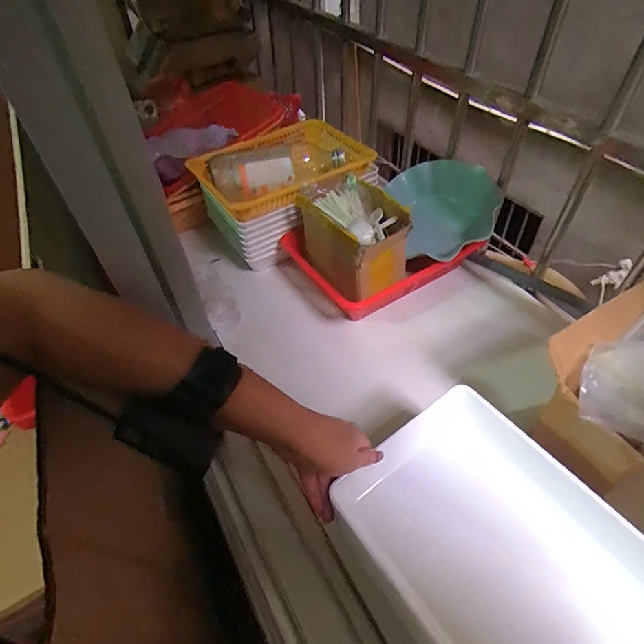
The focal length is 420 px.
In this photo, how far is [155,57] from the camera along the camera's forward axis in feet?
3.619

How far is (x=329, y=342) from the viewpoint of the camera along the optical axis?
67.5 centimetres

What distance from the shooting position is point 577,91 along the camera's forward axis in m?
0.587

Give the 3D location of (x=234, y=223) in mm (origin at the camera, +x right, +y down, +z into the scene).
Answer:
(-146, -164, 694)

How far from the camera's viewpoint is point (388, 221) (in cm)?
65.2

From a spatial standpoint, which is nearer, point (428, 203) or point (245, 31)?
point (428, 203)

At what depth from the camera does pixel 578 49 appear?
0.549m

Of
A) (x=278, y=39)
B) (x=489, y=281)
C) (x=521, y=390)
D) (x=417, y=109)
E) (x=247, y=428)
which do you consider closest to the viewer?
(x=247, y=428)

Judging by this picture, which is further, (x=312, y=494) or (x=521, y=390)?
(x=521, y=390)

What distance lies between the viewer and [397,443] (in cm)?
44.7

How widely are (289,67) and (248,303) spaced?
852 millimetres

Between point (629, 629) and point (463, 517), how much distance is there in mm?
155

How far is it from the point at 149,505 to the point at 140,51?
1.144 meters

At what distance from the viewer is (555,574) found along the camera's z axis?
0.408m

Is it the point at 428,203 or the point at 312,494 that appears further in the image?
the point at 428,203

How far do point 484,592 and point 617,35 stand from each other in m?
0.688

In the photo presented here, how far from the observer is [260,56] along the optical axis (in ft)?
4.168

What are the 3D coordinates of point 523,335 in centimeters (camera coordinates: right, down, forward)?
(31.4, 2.1, 65.4)

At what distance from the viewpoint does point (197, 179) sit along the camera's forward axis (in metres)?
0.811

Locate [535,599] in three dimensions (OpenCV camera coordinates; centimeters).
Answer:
(20.7, 26.9, 40.5)

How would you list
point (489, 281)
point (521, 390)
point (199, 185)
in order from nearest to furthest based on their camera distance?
point (521, 390), point (489, 281), point (199, 185)

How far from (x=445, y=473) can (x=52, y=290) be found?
0.404m
